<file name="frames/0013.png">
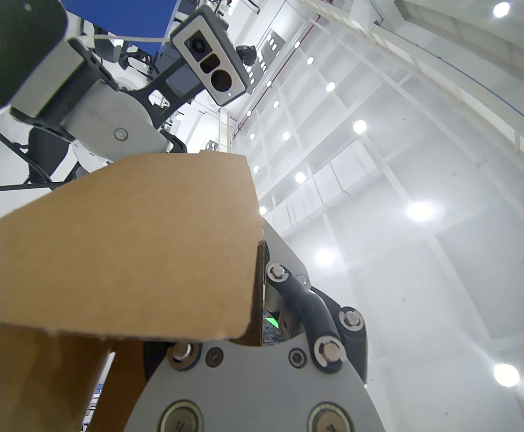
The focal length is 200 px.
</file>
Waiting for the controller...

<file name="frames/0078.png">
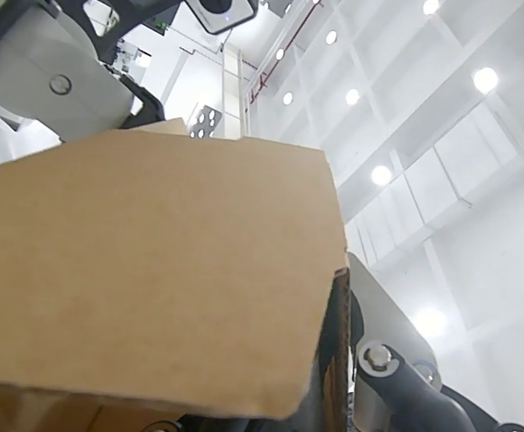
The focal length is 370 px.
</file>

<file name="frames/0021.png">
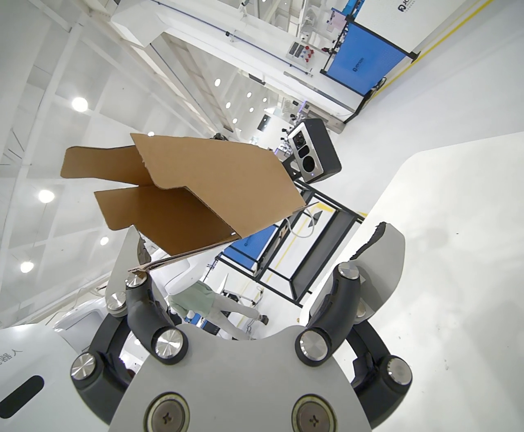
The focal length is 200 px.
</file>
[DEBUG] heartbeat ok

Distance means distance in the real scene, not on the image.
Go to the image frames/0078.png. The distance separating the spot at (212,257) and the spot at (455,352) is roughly 4.56 meters.
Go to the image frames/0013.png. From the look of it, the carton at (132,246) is 0.07 meters from the camera.
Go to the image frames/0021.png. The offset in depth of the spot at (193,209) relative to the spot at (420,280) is -0.14 meters.
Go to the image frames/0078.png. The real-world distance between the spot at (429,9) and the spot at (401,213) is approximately 3.44 meters.
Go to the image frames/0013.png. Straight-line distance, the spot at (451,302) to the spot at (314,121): 5.42 meters.
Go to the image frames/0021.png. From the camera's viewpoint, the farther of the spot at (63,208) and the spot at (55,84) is the spot at (63,208).
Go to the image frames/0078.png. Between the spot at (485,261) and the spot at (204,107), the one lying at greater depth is the spot at (204,107).
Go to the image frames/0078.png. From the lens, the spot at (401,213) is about 5.02 meters away.
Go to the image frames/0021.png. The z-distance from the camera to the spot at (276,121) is 5.15 meters.
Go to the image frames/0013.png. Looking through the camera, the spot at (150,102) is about 0.18 meters away.
